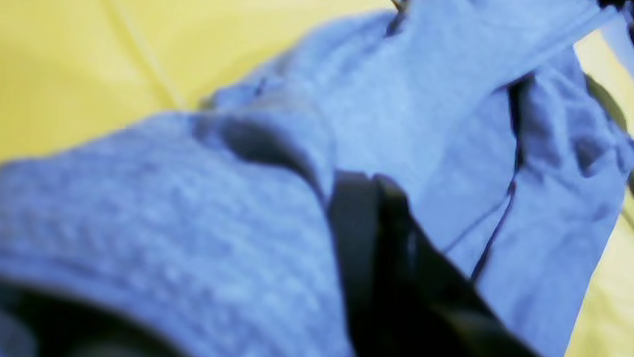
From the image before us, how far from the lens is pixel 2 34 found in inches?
7.92

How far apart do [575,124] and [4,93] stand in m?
0.40

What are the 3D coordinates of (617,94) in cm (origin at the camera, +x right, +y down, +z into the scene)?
(37.5, -10.2, 70.4)

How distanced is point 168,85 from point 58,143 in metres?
0.06

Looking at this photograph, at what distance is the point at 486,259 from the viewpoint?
1.063 feet

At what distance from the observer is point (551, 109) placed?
1.388 feet

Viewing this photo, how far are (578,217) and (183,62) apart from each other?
0.31 m

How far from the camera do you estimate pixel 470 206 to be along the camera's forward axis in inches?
13.20

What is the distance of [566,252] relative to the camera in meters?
0.39

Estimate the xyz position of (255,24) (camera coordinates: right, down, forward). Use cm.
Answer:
(-3.0, -7.5, 29.1)

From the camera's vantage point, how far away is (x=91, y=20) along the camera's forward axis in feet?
0.74

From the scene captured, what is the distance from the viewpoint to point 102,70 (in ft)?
0.72

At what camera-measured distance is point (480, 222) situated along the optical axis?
333 mm

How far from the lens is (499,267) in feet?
1.07

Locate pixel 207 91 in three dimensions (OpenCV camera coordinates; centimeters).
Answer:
(-4.7, -3.6, 25.0)
